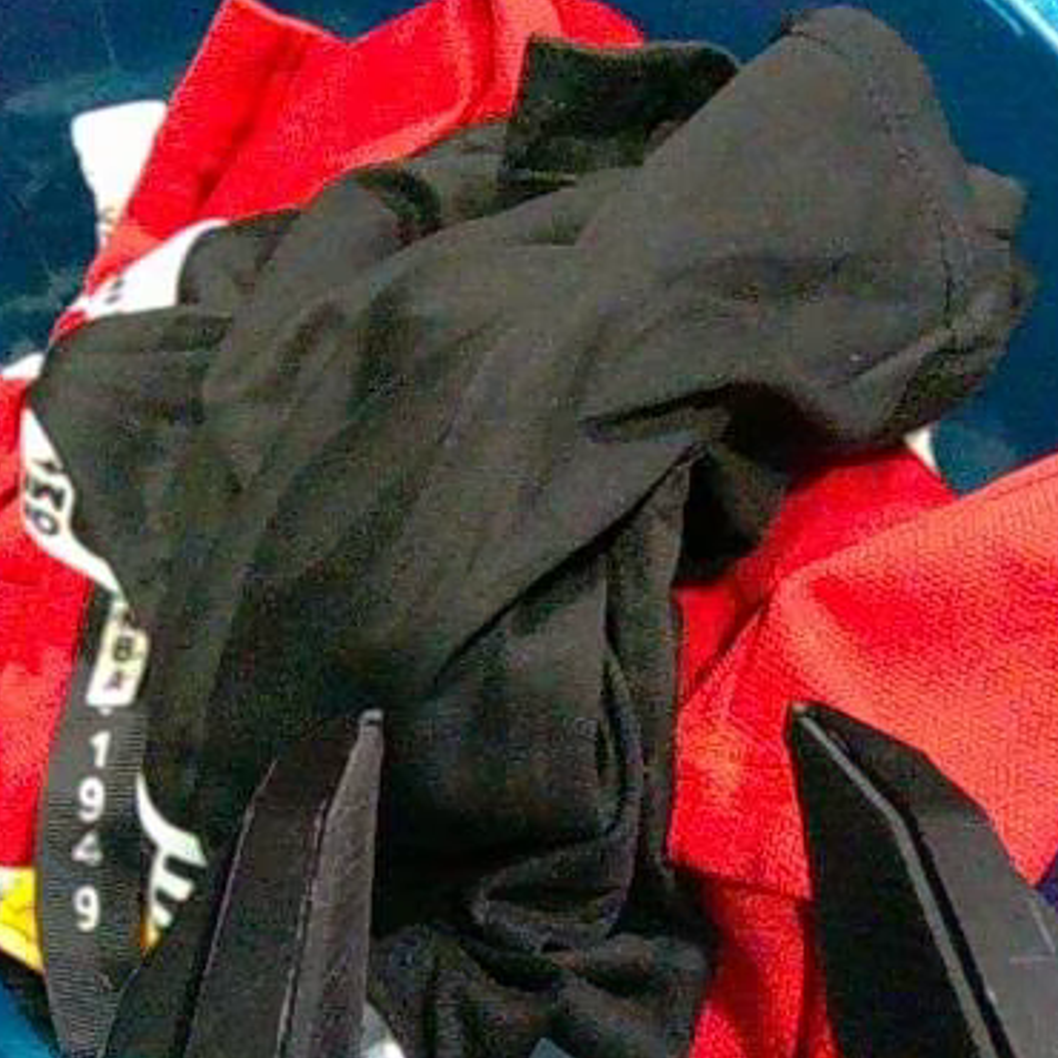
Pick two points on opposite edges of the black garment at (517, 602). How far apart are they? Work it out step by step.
True size ≈ 17.3 cm
Edges: (194, 828), (1013, 257)
Apparent size = √((1013 − 194)² + (828 − 257)²) = 998 px
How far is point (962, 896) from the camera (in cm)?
8.1
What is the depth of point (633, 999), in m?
0.165
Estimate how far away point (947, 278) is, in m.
0.195
